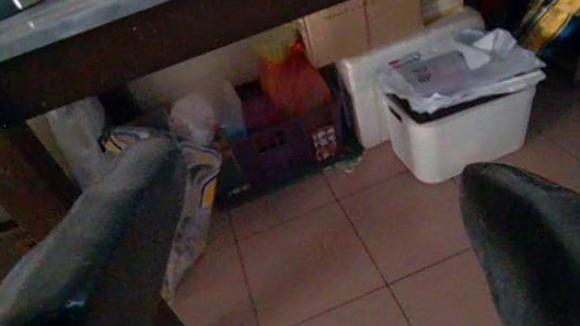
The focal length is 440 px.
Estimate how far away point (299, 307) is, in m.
0.918
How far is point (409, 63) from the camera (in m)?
1.033
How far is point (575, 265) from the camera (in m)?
0.064
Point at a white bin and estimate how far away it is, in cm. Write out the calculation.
Position in the image: (485, 131)
Opposite edges: (390, 140), (525, 132)
Size in pixels = √((525 − 390)² + (140 − 132)²) = 135 px
Actual size ≈ 31.4 cm
Distance = focal length × actual size ÷ size in pixels = 440 × 31.4 ÷ 135 = 102.3 cm
